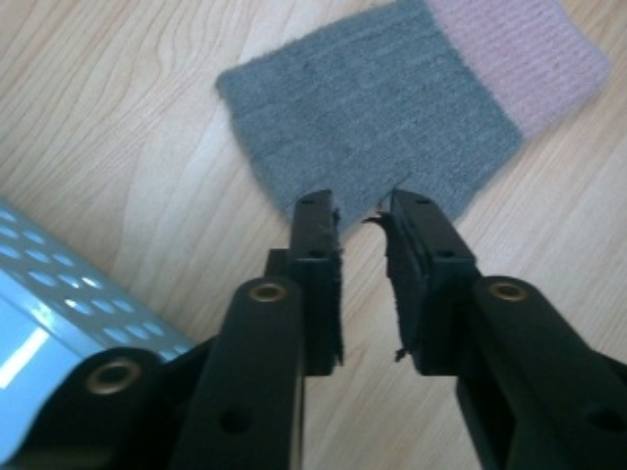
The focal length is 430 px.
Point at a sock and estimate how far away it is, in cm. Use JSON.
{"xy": [406, 96], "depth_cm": 19.3}
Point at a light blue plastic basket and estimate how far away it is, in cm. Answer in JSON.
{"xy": [22, 310], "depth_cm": 10.3}
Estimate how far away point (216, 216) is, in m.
0.19
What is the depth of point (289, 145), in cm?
18.9
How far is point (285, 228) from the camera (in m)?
0.19
